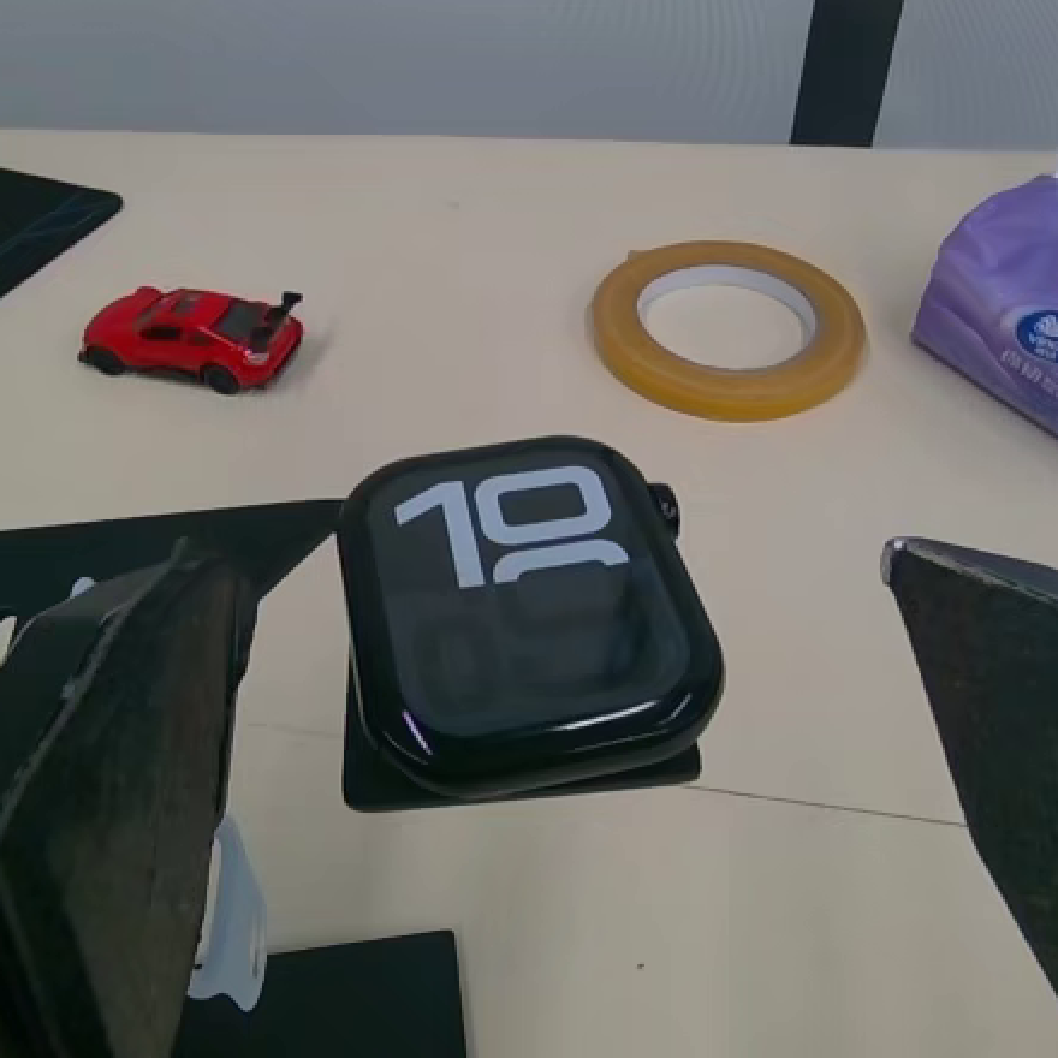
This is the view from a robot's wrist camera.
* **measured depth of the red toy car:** 16 in
